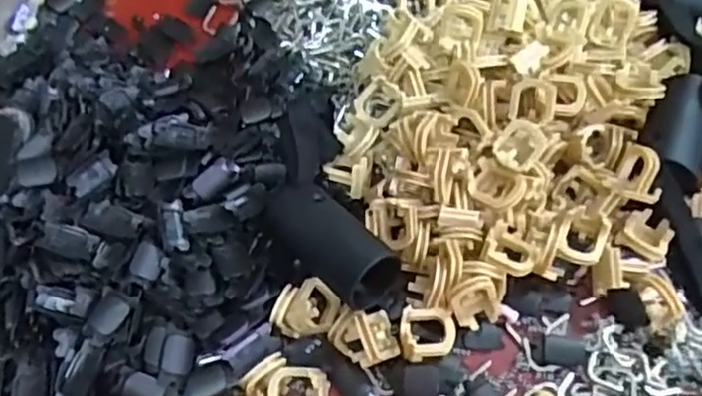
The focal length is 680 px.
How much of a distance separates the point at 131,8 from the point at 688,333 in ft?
1.133

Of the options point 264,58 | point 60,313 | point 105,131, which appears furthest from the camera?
point 264,58

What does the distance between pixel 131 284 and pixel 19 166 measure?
75 mm

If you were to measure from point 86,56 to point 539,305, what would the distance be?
0.271m

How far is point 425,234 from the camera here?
1.038ft

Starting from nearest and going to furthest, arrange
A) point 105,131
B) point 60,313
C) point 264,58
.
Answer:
1. point 60,313
2. point 105,131
3. point 264,58

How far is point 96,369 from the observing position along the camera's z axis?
28.2 cm

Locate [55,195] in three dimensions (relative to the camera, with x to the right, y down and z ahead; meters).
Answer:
(-0.132, -0.001, 0.300)

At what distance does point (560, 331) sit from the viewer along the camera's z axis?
1.040 ft

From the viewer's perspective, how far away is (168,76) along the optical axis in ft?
1.205

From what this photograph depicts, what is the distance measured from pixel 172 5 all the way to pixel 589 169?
25.1 cm

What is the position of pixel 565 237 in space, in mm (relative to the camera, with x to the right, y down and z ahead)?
(101, 19, 320)

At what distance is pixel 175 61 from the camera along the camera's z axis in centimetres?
37.6

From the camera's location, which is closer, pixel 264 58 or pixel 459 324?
pixel 459 324

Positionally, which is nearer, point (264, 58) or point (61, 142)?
point (61, 142)

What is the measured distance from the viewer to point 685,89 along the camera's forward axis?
34.8cm

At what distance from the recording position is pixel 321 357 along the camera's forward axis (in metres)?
0.308

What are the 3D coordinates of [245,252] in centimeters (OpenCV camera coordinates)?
(-4.9, 2.5, 31.1)

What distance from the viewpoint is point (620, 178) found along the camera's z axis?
1.060ft

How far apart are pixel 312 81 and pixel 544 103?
12.1 cm

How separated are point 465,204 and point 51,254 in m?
0.186

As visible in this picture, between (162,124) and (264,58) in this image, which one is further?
(264,58)

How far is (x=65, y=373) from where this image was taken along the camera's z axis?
11.10 inches
